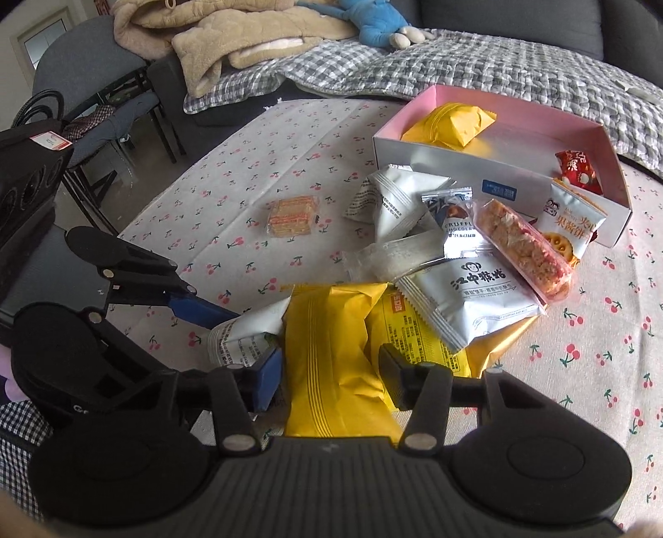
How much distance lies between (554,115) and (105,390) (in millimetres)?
497

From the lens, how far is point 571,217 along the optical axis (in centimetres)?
16.0

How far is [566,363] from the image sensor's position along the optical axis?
0.152 m

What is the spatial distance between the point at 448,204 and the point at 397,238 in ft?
0.159

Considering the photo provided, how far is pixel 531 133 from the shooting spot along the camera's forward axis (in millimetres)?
313

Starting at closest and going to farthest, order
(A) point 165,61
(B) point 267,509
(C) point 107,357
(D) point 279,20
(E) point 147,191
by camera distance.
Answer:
(B) point 267,509
(C) point 107,357
(D) point 279,20
(A) point 165,61
(E) point 147,191

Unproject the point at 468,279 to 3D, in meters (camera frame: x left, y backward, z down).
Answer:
(-0.082, -0.168, -0.001)

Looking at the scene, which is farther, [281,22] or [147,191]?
[147,191]

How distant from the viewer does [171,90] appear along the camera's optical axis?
0.768 metres

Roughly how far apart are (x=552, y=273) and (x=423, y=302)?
3.22 inches

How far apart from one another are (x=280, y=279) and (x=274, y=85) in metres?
0.519

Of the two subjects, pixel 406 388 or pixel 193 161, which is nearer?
pixel 406 388

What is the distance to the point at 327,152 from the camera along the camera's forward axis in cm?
37.4

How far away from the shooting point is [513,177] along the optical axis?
21.4 cm

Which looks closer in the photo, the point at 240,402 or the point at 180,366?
the point at 240,402

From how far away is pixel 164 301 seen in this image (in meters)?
0.179

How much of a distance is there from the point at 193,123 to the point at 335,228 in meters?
0.851

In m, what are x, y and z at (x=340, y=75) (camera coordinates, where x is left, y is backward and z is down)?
(-0.024, -0.511, -0.408)

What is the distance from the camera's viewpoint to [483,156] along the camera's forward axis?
29.9 centimetres

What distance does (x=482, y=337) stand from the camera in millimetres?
169

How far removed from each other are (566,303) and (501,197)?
0.363 ft

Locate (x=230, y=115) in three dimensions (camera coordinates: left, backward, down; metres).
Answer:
(0.267, -0.720, -0.450)

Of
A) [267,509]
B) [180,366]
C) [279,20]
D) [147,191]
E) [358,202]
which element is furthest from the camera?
[147,191]
